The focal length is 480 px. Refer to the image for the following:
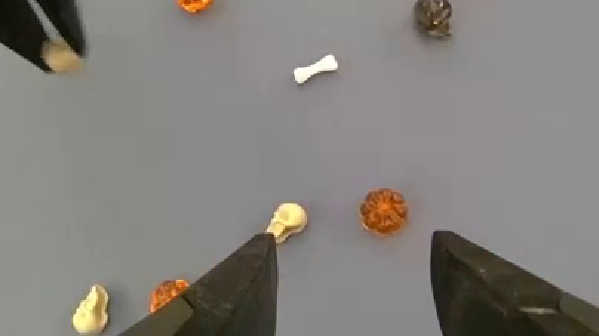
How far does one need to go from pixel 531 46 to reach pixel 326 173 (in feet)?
0.423

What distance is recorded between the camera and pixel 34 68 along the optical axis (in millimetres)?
313

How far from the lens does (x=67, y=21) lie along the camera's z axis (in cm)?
21.7

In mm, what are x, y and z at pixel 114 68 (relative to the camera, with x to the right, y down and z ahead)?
(-115, -62, 301)

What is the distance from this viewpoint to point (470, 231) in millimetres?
231

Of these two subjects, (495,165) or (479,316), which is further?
(495,165)

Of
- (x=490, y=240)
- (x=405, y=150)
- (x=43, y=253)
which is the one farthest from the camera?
(x=43, y=253)

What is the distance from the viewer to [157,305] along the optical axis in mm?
245

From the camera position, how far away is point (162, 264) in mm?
255

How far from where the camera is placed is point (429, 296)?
225 millimetres

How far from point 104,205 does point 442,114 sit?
0.633 feet

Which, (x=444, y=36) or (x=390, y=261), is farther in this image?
(x=444, y=36)

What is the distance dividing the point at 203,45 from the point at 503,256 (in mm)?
206

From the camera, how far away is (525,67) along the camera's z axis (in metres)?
0.252

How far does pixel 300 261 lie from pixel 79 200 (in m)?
0.135

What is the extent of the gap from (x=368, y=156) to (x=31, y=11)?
0.575 ft

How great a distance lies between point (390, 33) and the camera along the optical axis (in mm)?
273

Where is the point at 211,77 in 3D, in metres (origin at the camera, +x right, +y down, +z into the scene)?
(-0.052, -0.053, 0.286)

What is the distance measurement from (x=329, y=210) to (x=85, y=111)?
164mm

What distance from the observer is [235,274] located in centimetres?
8.2

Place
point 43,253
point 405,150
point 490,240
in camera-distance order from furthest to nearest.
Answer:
point 43,253
point 405,150
point 490,240

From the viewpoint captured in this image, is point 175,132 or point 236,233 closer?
point 236,233

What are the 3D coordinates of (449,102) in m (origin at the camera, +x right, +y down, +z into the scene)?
(0.080, -0.034, 0.254)
